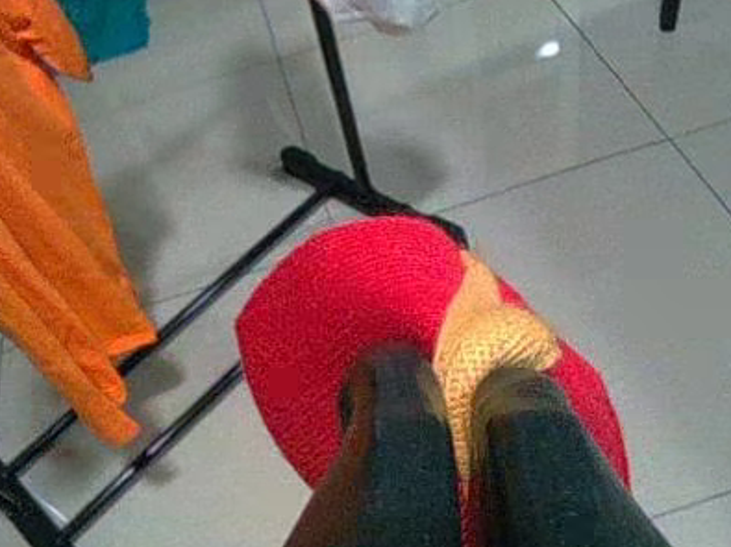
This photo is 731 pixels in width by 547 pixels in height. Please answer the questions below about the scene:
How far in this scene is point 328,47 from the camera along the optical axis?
3.000 ft

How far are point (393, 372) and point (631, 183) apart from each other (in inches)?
40.80

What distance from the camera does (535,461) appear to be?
67 millimetres

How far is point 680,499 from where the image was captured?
0.79m

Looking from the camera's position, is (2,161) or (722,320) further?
(722,320)

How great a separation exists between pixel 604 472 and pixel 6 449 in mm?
1048

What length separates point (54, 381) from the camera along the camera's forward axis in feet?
2.14

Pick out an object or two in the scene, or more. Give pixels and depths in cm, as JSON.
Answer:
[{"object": "garment", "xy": [334, 298], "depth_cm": 11.1}]

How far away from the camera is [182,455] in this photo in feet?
3.06

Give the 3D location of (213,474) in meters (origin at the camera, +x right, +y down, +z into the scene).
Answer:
(-0.186, 0.246, 0.908)

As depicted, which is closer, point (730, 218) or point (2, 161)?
point (2, 161)

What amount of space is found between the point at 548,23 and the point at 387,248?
1.28m

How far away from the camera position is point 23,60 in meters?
0.73

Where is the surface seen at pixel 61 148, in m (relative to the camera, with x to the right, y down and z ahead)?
(-0.300, -0.123, 0.755)

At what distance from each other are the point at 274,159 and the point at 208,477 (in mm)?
528

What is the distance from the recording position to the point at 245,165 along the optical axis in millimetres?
1218

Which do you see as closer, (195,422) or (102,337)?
(102,337)

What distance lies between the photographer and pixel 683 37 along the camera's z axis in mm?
1196
